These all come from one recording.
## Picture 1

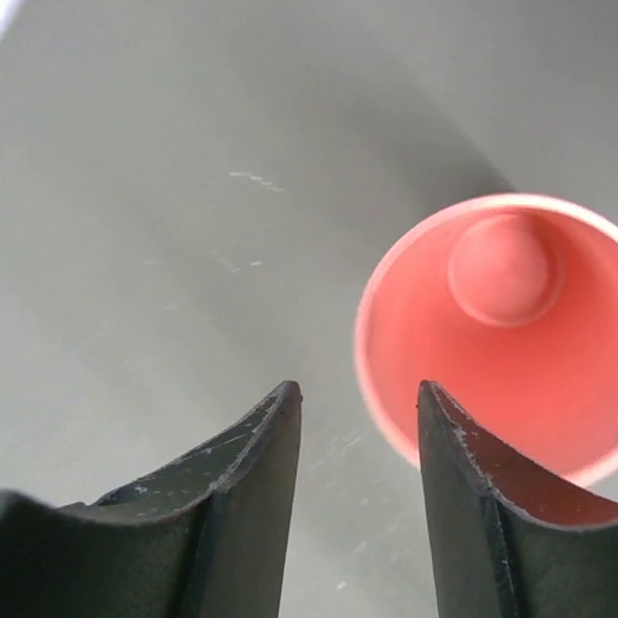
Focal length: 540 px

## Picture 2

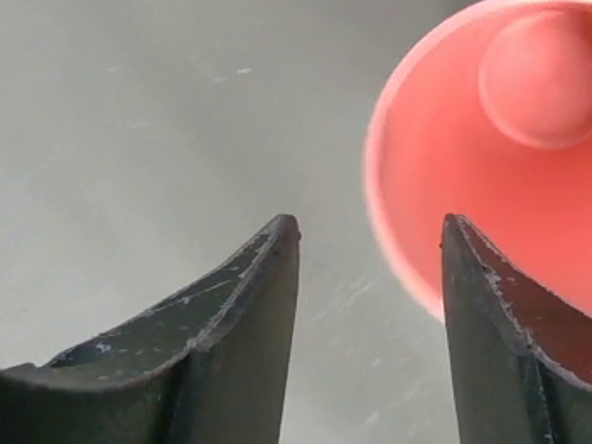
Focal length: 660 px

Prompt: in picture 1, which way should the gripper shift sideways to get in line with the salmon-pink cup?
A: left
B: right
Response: B

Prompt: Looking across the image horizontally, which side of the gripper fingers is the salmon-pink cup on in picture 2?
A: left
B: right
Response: B

